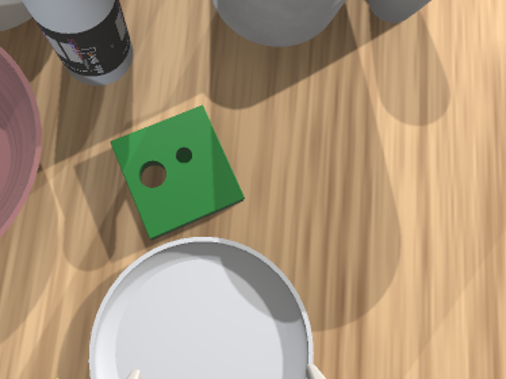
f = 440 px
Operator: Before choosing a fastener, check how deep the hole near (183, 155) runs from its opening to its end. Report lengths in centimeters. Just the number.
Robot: 1.1
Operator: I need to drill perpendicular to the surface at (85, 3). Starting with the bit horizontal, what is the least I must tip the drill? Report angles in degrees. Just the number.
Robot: 25
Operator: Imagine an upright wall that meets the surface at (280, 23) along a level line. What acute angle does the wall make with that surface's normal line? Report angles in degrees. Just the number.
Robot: 86
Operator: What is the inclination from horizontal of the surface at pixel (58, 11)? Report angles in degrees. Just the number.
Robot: 65
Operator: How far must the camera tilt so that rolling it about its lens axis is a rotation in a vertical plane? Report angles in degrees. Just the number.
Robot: 78
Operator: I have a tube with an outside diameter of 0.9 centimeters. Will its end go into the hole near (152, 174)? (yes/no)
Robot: yes
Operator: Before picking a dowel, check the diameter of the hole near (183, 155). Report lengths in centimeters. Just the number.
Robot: 1.0
